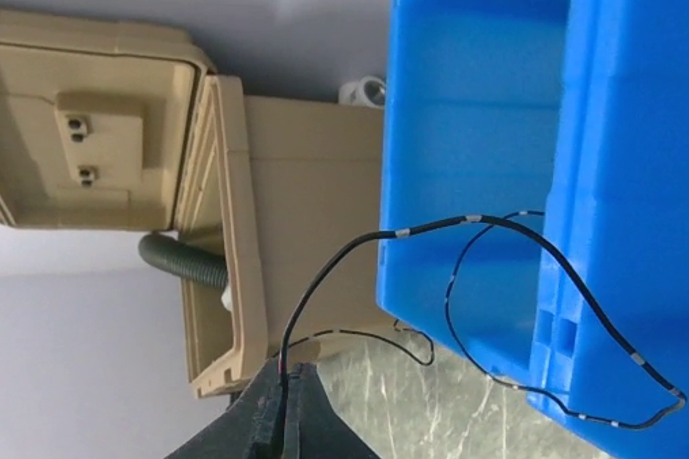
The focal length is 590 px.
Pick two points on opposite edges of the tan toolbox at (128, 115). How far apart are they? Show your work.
Actual size ≈ 30.8 cm
Edge pixels: (4, 9), (314, 274)
Size in pixels = √((314 - 4)² + (274 - 9)²) = 408 px
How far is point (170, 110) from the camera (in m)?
0.604
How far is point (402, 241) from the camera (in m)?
0.332
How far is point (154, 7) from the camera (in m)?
0.470
